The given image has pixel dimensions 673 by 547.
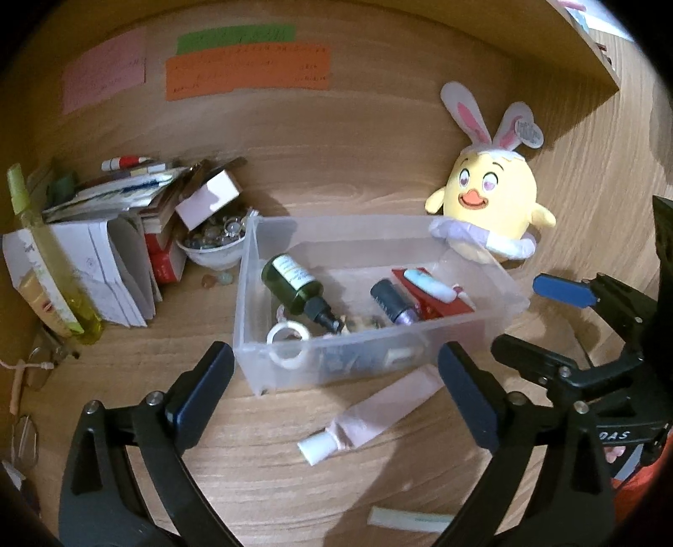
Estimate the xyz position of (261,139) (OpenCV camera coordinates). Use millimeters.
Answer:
(-97, -172, 292)

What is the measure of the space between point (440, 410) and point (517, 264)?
12.60 inches

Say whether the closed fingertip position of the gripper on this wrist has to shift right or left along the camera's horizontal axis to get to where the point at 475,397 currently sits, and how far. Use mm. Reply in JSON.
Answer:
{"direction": "right", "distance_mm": 48}

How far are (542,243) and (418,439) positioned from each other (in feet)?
1.158

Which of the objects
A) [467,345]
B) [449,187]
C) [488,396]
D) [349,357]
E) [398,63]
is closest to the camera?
[488,396]

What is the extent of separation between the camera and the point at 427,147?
356 millimetres

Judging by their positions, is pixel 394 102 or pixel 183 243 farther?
pixel 394 102

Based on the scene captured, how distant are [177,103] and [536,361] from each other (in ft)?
1.359

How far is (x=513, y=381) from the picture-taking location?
0.212 metres

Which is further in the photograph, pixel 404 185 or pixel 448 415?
pixel 404 185

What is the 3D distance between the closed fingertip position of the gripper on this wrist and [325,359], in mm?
52

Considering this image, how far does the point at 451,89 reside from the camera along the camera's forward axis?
0.916 ft

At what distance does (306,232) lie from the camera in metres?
0.283

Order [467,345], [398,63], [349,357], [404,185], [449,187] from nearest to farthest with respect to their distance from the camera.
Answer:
[349,357] → [467,345] → [398,63] → [449,187] → [404,185]

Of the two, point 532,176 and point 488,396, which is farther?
point 532,176

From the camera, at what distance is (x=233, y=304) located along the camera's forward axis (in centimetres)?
27.0

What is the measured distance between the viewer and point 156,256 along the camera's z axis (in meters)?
0.239

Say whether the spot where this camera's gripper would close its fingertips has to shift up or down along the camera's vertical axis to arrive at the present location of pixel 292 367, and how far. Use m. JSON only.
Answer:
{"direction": "down", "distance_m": 0.034}

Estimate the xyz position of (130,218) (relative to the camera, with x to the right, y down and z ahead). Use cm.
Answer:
(-20.1, -5.2, 19.0)

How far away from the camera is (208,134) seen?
0.266m

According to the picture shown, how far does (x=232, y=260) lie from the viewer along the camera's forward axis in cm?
28.4

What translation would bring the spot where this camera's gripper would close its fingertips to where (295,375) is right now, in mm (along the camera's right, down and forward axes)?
(-31, 44, 55)

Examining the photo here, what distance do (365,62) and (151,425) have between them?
1.271 feet

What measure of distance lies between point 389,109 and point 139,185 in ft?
1.067

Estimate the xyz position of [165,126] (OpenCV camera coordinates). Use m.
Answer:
(-0.217, -0.186, 0.236)

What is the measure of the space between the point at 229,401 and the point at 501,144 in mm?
462

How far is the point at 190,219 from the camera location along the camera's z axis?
0.829 feet
